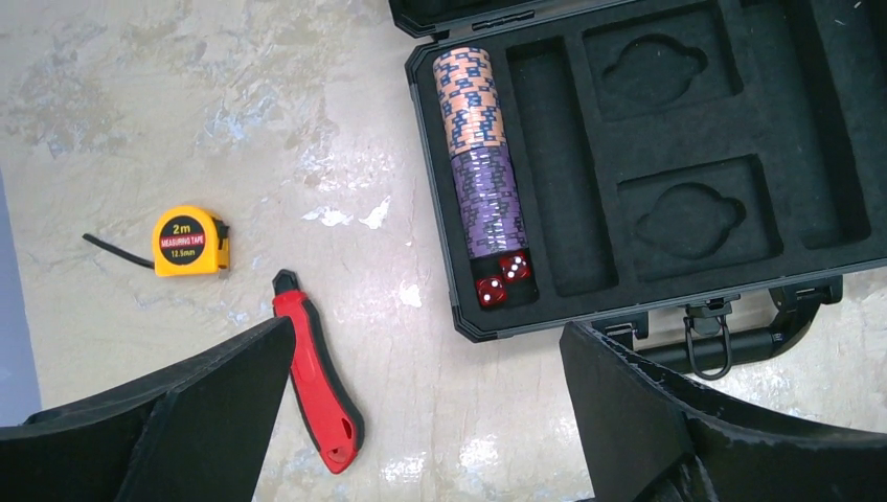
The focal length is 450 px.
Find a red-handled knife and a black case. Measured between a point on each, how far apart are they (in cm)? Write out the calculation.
Red-handled knife: pixel (331, 415), depth ≈ 34.0 cm
Black case: pixel (694, 110), depth ≈ 29.2 cm
Difference across the image ≈ 32.9 cm
Depth difference = 34.0 - 29.2 = 4.8 cm
Straight-line distance = sqrt(difference across the image^2 + depth difference^2) = sqrt(32.9^2 + 4.8^2) = 33.2 cm
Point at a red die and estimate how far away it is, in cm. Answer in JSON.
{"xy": [491, 287], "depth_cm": 30.7}
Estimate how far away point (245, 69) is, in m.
0.38
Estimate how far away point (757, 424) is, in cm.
6.7
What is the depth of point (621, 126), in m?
0.30
